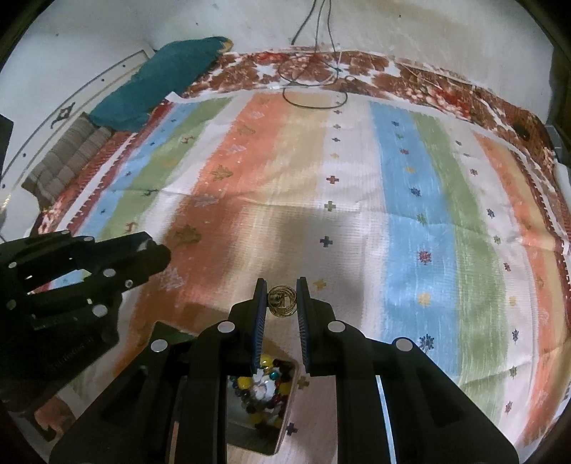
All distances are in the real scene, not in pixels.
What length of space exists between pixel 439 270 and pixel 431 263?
0.051 feet

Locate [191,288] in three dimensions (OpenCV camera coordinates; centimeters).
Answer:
(-11.8, 6.9, 25.4)

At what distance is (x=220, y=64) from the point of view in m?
0.689

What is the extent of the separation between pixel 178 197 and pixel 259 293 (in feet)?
0.985

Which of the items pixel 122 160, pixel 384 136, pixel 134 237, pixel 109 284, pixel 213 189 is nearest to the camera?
pixel 109 284

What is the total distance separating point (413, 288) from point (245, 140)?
15.48 inches

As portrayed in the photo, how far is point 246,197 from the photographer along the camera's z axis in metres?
0.330

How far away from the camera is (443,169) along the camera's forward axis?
0.337m

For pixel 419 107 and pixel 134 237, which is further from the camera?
pixel 419 107

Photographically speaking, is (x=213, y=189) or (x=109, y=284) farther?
(x=213, y=189)

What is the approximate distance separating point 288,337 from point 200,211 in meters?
0.223

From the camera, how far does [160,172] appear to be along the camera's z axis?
0.389 meters

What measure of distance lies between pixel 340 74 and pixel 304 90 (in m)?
0.187

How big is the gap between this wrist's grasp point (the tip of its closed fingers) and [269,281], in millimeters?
131

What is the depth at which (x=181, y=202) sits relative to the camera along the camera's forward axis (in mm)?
332

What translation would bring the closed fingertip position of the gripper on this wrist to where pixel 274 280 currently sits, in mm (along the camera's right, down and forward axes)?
(-13, 18, 128)

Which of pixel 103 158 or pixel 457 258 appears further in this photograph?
pixel 103 158

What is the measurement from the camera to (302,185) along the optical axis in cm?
33.5

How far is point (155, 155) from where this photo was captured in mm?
430

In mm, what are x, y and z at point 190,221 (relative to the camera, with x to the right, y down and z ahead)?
(-142, -18, 309)

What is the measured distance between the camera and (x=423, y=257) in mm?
250

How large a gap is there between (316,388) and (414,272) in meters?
0.181

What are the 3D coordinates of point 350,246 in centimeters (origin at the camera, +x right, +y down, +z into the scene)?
(8.3, 1.5, 27.1)

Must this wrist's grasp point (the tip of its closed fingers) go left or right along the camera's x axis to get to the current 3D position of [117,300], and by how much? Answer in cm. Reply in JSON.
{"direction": "left", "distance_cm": 7.8}

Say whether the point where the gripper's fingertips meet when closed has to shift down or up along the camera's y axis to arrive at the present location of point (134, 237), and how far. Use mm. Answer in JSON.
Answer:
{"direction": "up", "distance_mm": 34}

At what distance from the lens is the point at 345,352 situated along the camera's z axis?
0.065 meters

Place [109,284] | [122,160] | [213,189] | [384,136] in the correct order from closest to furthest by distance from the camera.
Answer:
1. [109,284]
2. [213,189]
3. [384,136]
4. [122,160]
